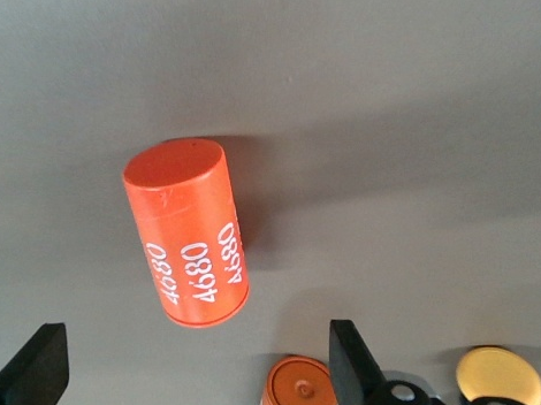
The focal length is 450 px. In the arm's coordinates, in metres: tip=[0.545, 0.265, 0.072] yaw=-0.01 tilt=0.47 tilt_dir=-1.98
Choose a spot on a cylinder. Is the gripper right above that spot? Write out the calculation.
Cylinder: at (189, 232)
Going straight down, the gripper lands at: (224, 255)
Offset right in the image ≈ -0.014 m
Offset up in the image ≈ 0.016 m
Image right, in the arm's axes = (cos(yaw), sin(yaw)) = (cos(-0.01), sin(-0.01)) = (1.000, -0.010)
Image up, in the arm's axes = (-sin(yaw), cos(yaw)) = (0.010, 1.000)
Move = offset right · image right + offset up · image up = -0.014 · (1.000, -0.010) + 0.016 · (0.010, 1.000) = (-0.014, 0.016) m
Target = tip + move = (0.545, 0.265) + (-0.014, 0.016) = (0.531, 0.281) m
Distance to move = √((-0.014)² + 0.016²) = 0.021 m
Lined up (within 0.02 m)? 0.021 ≥ 0.02, so no
